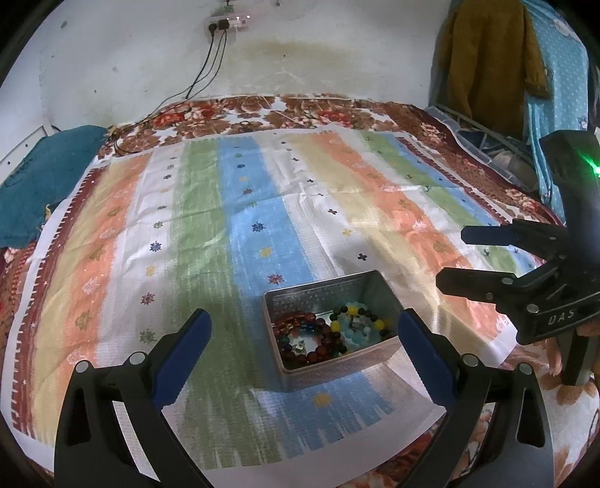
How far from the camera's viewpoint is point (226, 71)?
723mm

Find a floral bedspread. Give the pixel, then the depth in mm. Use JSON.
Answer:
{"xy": [262, 113], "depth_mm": 807}

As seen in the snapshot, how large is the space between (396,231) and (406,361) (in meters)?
0.263

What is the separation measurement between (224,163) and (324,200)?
0.288 meters

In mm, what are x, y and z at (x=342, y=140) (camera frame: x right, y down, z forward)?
(132, -369, 728)

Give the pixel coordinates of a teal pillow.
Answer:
[33, 180]

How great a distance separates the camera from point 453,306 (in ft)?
1.015

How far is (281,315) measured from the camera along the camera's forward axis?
26.7cm

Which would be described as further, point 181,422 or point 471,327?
point 471,327

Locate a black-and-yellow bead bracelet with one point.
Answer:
(360,313)

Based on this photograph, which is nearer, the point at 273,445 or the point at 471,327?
the point at 273,445

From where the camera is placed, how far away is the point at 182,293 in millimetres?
282

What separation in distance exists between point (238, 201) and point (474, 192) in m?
0.763

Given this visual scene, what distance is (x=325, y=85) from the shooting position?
0.902m

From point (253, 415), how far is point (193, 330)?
0.165 meters

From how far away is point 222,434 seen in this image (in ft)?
0.538

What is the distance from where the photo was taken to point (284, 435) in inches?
6.76

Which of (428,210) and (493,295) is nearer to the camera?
(493,295)

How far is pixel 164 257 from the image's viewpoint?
1.065 feet

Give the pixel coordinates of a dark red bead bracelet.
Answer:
(296, 333)

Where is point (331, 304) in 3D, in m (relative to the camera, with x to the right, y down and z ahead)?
(0.035, 0.071, 0.284)

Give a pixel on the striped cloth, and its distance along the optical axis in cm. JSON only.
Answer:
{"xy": [262, 210], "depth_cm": 42.6}

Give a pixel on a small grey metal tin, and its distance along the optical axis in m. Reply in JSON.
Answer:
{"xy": [371, 291], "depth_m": 0.283}
